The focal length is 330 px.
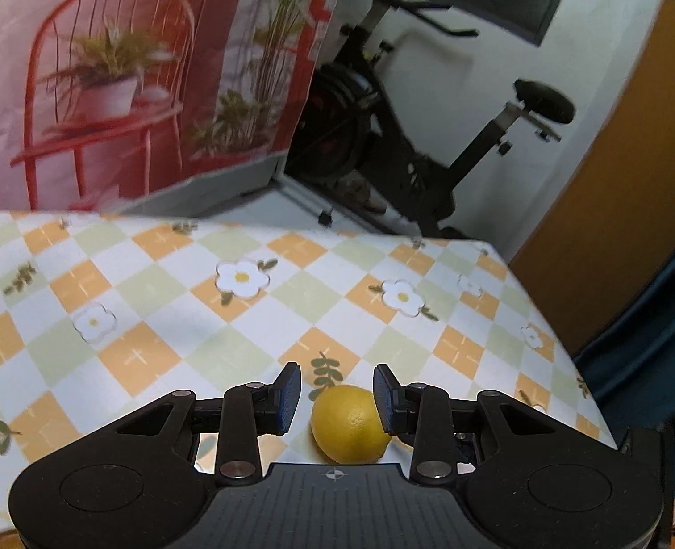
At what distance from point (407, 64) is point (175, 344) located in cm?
135.9

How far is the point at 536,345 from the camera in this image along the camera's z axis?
379mm

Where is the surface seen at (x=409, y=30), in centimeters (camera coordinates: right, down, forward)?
(29.1, -100.2, 107.7)

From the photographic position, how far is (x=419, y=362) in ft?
1.012

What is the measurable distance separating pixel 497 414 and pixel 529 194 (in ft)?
4.345

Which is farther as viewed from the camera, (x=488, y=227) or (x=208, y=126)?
(x=488, y=227)

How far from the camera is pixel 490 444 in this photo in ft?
0.232

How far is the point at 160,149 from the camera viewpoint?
2.415 ft

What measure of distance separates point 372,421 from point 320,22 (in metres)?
1.133

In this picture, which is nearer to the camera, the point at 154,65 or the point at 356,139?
the point at 154,65

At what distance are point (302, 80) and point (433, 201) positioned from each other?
613 millimetres

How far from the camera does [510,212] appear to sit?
1.214m

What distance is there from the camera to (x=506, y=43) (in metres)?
0.907

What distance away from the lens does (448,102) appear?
114.0 centimetres

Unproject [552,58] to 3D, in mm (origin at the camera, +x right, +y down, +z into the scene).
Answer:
(777, -799, 837)

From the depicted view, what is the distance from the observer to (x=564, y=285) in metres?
0.691

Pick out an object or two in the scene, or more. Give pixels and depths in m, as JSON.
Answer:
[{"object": "wooden panel", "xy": [610, 191], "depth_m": 0.539}, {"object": "exercise bike", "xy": [391, 150], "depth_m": 1.103}, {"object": "lemon", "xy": [349, 425], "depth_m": 0.201}]

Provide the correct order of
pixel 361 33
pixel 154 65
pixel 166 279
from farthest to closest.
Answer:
pixel 361 33
pixel 154 65
pixel 166 279
